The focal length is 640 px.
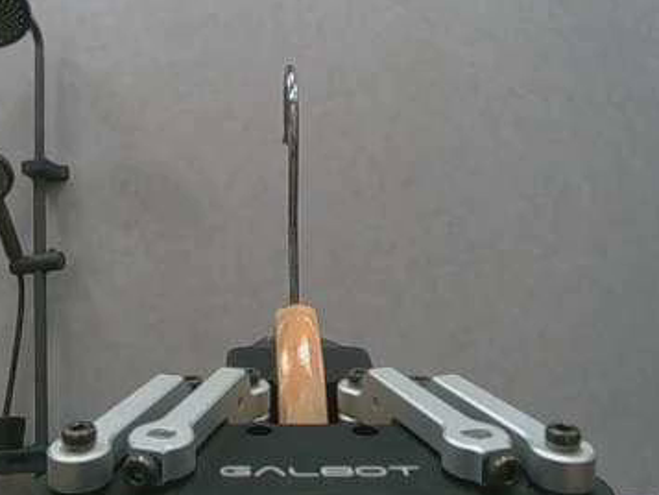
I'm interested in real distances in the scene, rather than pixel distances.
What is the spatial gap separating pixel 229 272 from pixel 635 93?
0.751m

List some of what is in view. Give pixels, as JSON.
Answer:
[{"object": "light wooden hanger", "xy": [299, 366]}, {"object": "metal hook", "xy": [290, 180]}]

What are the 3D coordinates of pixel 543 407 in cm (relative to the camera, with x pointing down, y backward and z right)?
(23.5, -104.0, 31.9)

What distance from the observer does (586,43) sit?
3.674ft

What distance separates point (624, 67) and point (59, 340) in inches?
43.51

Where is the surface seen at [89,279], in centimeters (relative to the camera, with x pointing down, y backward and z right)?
(5.8, -117.0, -44.6)

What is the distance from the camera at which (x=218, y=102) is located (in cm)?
118.7

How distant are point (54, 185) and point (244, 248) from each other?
0.410 m

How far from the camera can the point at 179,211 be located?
1166mm

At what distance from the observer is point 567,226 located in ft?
3.533

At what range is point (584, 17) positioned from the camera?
112.7 cm

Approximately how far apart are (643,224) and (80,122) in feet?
3.350

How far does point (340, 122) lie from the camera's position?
115.3 centimetres

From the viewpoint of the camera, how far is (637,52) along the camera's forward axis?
1.107 metres

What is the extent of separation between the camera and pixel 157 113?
1200 millimetres
